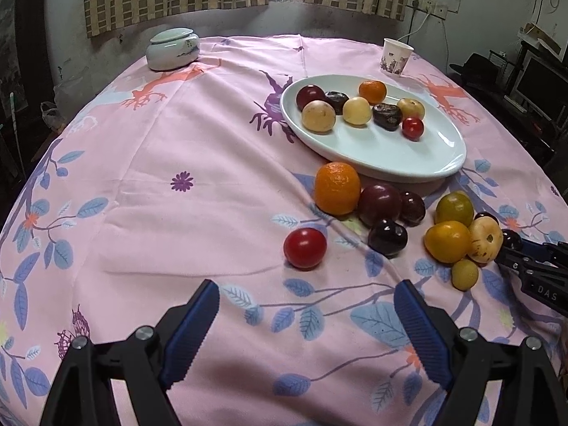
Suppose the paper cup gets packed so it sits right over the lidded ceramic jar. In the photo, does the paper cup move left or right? Left
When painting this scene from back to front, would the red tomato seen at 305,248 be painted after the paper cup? Yes
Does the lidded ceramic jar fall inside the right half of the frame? No
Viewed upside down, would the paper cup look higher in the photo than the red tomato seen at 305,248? No
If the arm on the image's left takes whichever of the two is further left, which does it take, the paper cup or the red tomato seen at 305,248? The red tomato
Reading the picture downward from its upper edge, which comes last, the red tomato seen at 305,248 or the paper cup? The red tomato
